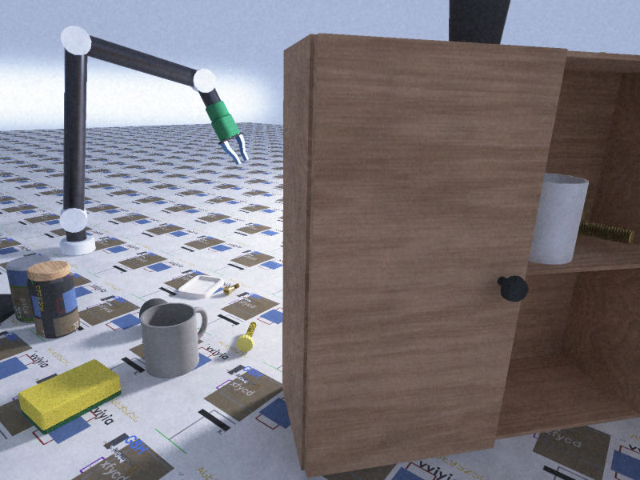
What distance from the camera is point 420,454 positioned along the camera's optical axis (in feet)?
1.73

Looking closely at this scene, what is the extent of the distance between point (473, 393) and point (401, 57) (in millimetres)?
379

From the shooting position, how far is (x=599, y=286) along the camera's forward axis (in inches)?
26.51

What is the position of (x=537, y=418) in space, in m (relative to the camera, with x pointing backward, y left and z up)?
(-0.604, -0.297, -0.243)

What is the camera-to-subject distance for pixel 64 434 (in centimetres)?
55.8

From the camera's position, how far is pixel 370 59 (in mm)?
374

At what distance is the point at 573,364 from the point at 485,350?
1.103 feet

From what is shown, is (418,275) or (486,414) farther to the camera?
(486,414)

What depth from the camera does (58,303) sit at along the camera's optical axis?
2.464ft

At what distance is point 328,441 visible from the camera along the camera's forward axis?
49.1 centimetres

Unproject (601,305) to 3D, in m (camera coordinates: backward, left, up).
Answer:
(-0.672, -0.427, -0.099)

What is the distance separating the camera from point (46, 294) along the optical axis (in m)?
0.74

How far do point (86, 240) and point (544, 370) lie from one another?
43.27 inches

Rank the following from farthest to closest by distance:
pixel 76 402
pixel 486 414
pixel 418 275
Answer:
pixel 76 402, pixel 486 414, pixel 418 275

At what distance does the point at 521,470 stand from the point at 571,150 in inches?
17.27

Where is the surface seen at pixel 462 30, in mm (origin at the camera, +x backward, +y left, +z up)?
(-440, -142, 208)

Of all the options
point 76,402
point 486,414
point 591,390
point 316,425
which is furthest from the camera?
point 591,390

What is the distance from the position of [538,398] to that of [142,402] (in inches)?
22.37

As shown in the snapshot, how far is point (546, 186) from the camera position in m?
0.50

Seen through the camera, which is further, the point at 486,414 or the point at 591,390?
the point at 591,390

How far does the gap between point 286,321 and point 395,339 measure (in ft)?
0.55

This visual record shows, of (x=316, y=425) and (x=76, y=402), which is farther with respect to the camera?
(x=76, y=402)

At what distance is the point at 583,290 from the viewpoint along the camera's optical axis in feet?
2.31
